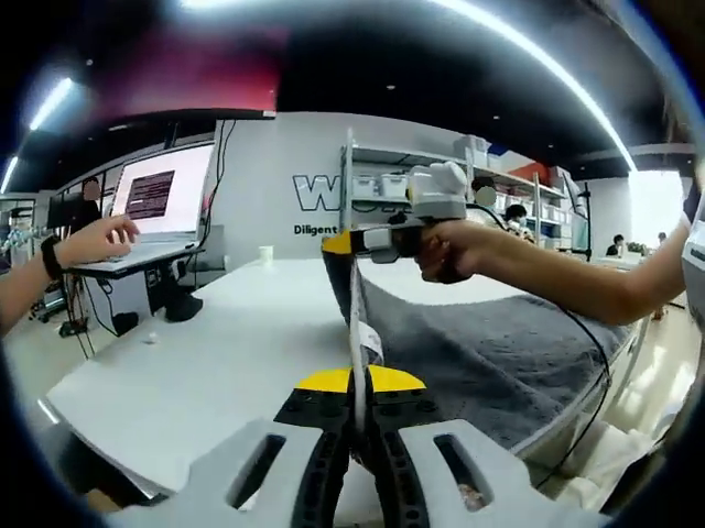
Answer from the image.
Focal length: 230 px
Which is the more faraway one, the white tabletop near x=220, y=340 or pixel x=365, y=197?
Pixel x=365, y=197.
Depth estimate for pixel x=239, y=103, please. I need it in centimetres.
38.9 centimetres.
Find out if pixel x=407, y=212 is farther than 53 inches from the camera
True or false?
True.
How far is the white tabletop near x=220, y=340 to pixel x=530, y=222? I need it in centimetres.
437.2 centimetres.
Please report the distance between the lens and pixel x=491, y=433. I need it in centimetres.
12.4 centimetres.
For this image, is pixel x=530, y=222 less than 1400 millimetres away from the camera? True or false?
False.
